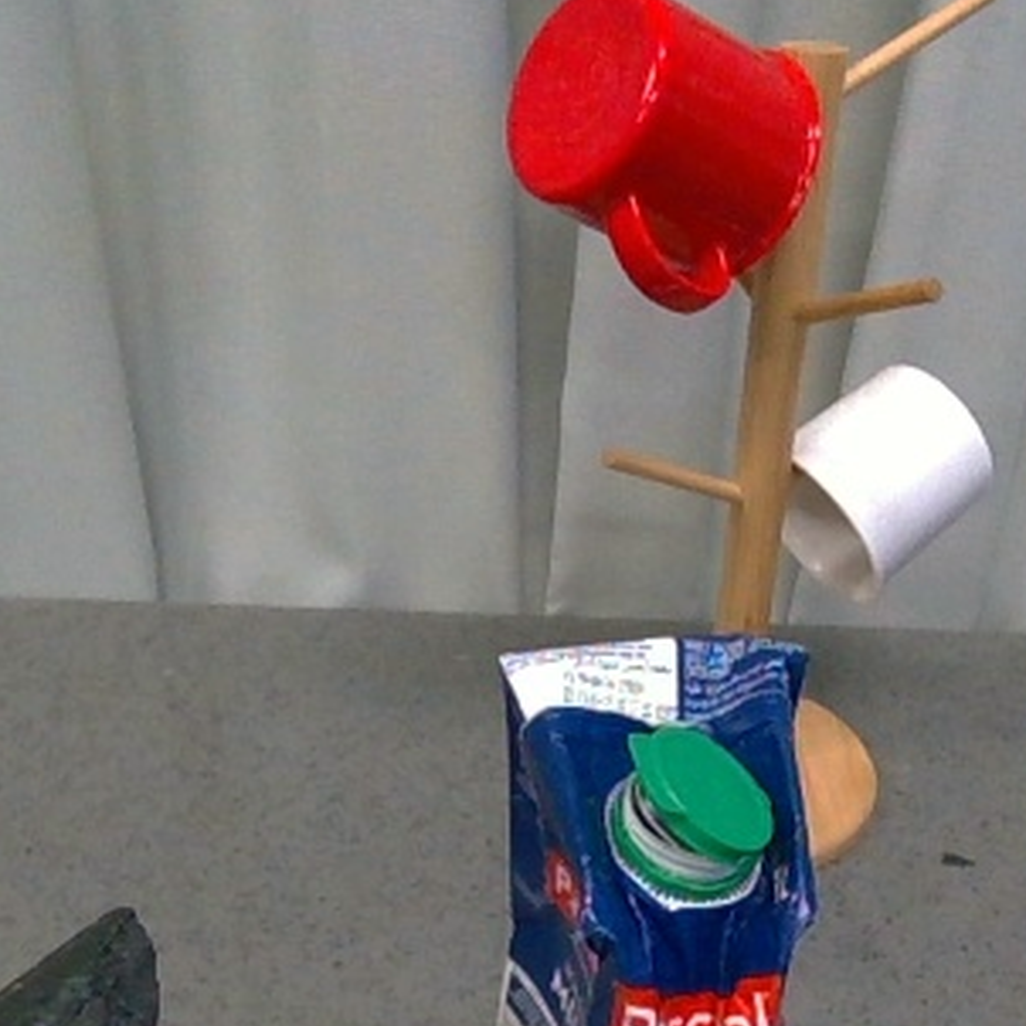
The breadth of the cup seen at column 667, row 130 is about 7 cm.
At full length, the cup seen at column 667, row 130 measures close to 9 cm.
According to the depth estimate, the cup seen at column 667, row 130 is 38 cm from the camera.
